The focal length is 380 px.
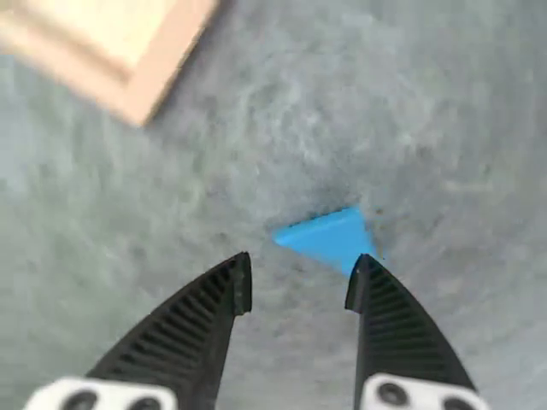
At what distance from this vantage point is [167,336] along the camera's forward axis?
9.0 centimetres

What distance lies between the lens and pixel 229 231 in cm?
15.2

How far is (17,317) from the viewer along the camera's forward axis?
16.3cm

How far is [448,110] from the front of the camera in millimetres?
137

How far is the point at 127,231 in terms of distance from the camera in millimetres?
150

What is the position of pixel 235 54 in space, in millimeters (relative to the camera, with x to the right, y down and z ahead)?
(-15, -50, 128)

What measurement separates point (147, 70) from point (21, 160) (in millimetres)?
60

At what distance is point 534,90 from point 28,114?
176mm

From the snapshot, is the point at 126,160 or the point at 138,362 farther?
the point at 126,160

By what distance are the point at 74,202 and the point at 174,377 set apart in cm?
9.3

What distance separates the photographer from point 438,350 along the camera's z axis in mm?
88

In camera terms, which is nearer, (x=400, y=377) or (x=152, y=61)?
(x=400, y=377)

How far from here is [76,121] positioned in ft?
0.44

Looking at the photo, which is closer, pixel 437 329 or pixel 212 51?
pixel 437 329

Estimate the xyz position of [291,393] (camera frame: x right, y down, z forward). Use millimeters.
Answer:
(4, 92, 188)

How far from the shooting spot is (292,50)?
12.8 centimetres

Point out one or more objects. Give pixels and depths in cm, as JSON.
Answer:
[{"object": "light blue triangle", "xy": [329, 239], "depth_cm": 14.6}]

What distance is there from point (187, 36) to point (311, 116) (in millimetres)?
48
